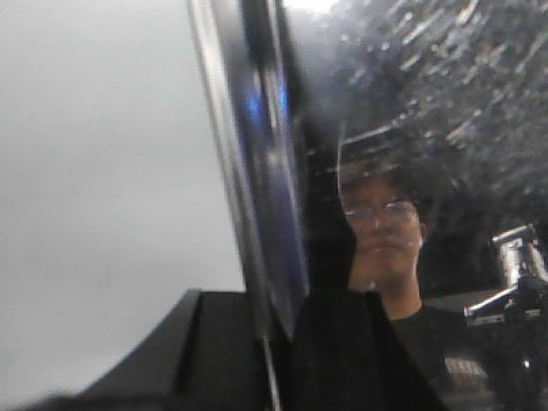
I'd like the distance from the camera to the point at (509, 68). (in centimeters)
It's about 13.3 cm away.

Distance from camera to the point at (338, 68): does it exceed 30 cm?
no

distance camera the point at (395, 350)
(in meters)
The camera is 0.100 m from the point at (395, 350).

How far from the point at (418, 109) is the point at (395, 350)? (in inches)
Estimated: 2.2 in.

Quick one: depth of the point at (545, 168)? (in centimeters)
I'd estimate 14.4 cm.

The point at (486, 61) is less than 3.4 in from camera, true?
no

